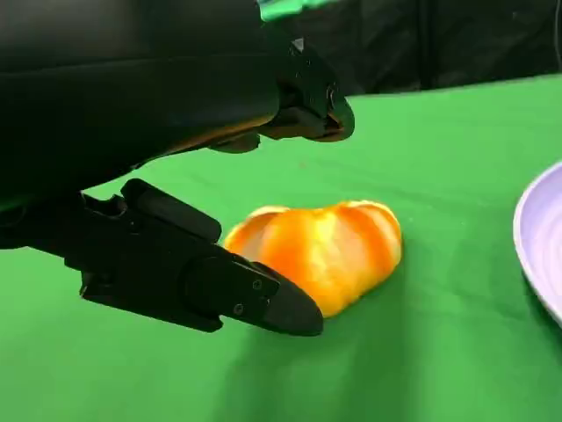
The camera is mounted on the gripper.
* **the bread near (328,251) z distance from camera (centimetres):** 16.5
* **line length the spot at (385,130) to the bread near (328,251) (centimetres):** 23.8
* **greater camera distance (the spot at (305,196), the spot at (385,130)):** spot at (385,130)
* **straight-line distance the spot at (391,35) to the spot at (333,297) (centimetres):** 78.0
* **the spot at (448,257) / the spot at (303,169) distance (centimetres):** 17.8
